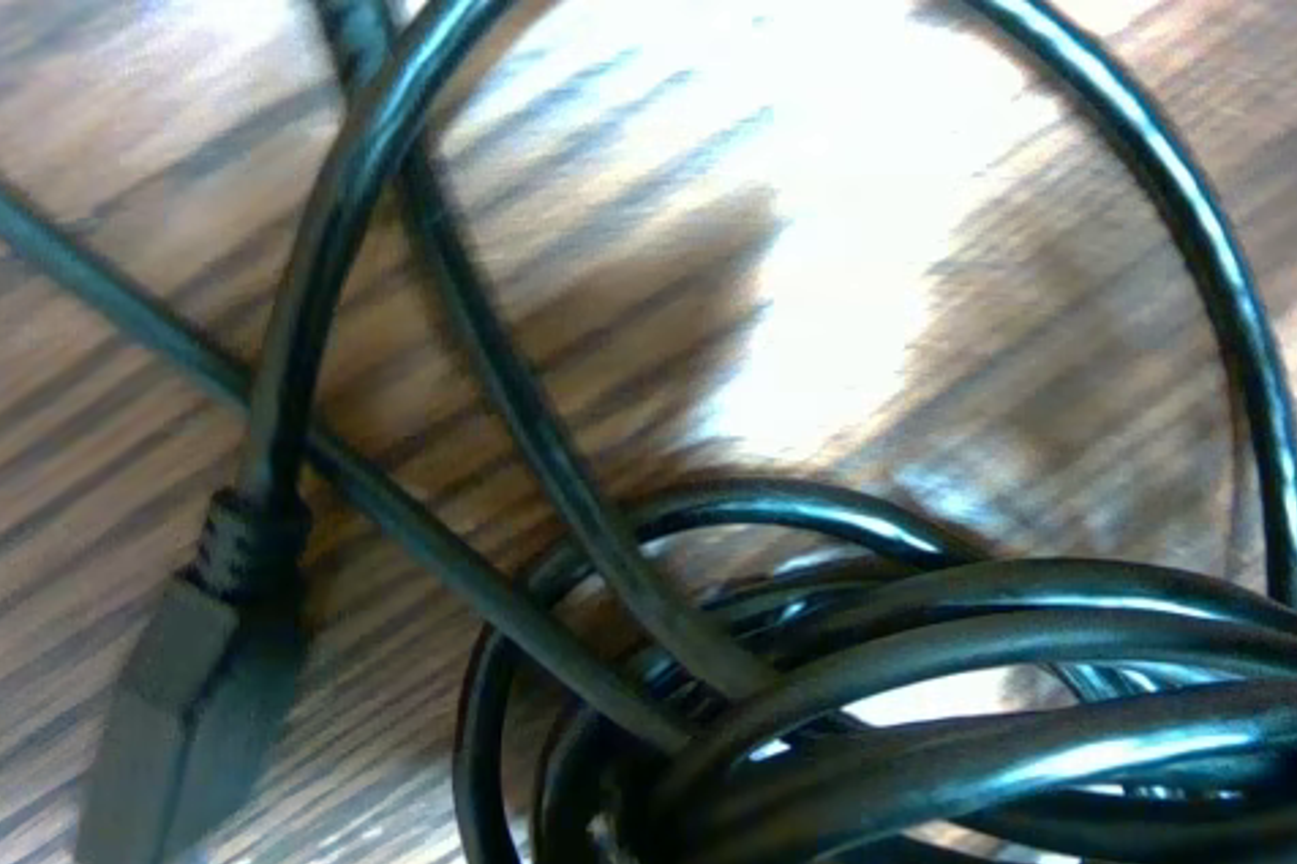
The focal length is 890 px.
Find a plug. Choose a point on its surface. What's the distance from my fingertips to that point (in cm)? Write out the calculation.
Where the fingertips would meet: at (680, 805), depth ~ 9.5 cm
Plug: at (211, 671), depth ~ 8.2 cm
Ahead = object depth - fingertip depth = 8.2 - 9.5 = -1.3 cm
Right of the fingertips ~ -4.4 cm
Down from the fingertips ~ -1.7 cm
Straight-line distance = sqrt(ahead**2 + right**2 + down**2) = sqrt((-1.3)**2 + (-4.4)**2 + (-1.7)**2) = 4.9 cm
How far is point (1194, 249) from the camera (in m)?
0.094
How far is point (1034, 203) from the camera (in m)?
0.090
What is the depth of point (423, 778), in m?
0.097
